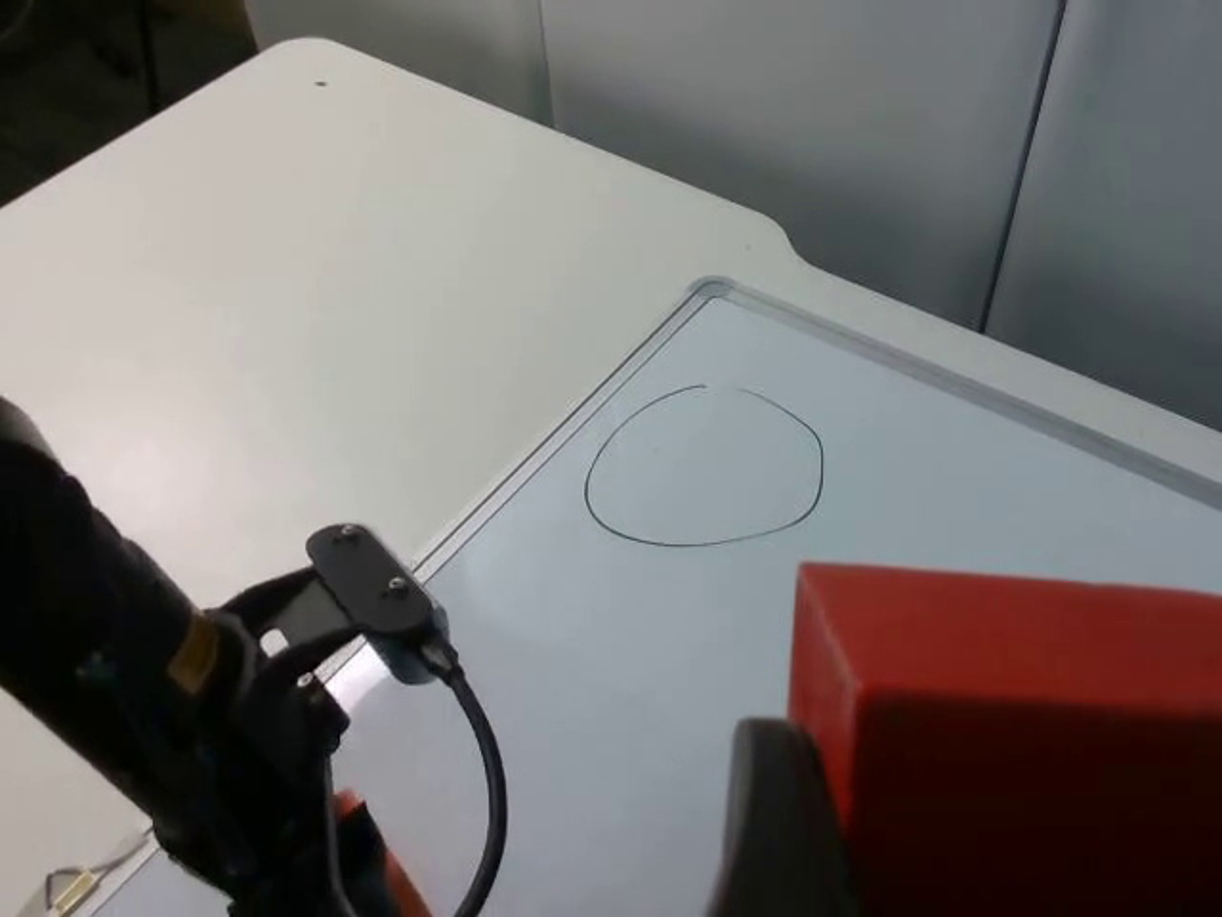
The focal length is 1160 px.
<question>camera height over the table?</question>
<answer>19.6 inches.</answer>
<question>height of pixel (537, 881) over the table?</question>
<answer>0.0 inches.</answer>
